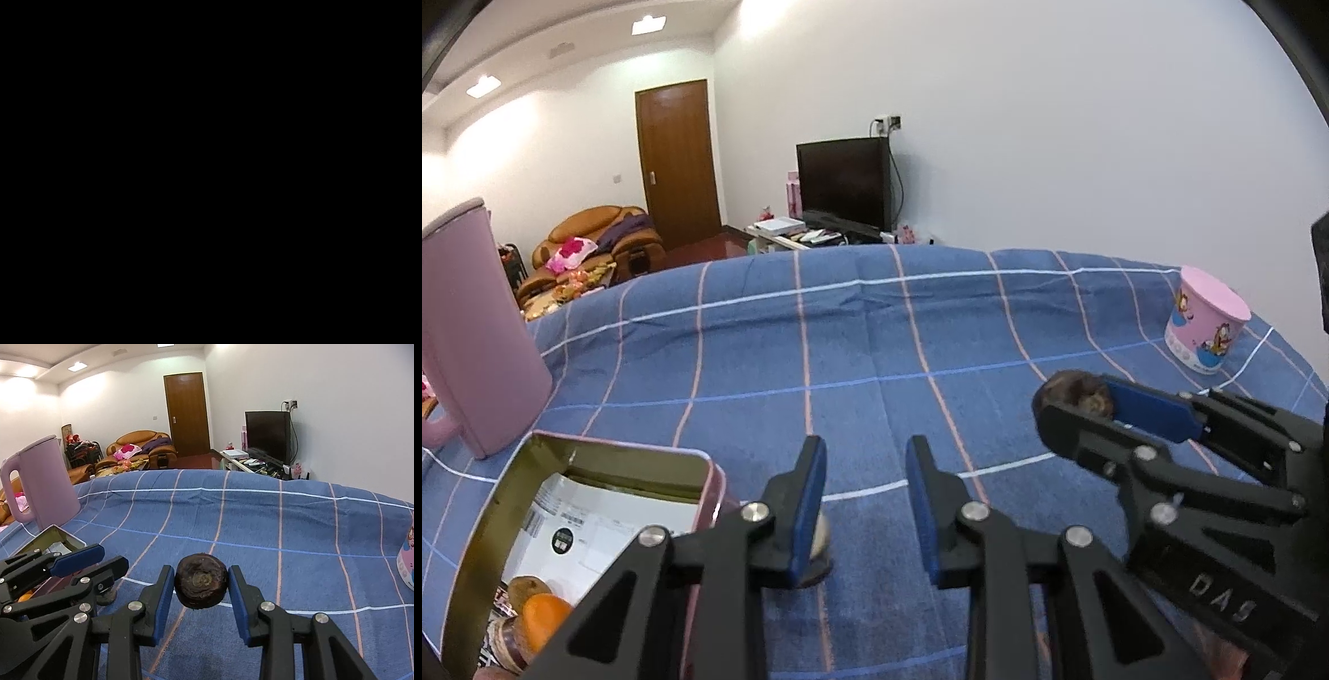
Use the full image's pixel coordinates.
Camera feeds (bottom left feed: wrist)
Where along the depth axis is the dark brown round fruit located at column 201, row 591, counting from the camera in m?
0.11 m.

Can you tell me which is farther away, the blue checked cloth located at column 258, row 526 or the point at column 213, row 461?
The point at column 213, row 461.

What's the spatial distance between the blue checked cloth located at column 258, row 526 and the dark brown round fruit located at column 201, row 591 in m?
0.17 m.

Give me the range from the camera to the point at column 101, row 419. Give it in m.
3.35 m.

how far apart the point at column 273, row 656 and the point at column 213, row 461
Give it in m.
3.91 m.

